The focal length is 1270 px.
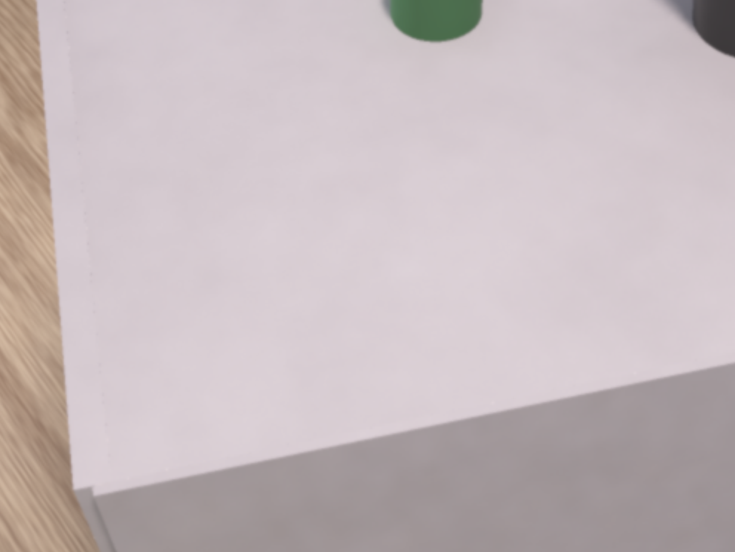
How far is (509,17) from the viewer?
0.551m

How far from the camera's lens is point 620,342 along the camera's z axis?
17.19 inches

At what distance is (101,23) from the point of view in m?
0.563

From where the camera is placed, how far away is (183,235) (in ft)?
1.569

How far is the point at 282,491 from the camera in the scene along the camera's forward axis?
429 mm

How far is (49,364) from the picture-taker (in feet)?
3.263

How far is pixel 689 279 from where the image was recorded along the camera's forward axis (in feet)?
1.485

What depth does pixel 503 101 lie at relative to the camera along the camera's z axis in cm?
51.7

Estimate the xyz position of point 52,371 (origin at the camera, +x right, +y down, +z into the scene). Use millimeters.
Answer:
(-246, 75, 990)

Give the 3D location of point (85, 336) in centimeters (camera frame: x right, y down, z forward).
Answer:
(-10.0, 2.1, 44.9)

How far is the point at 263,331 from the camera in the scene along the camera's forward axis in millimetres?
447

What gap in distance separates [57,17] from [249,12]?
87 millimetres

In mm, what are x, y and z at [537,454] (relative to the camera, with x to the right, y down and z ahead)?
(59, 62, 447)
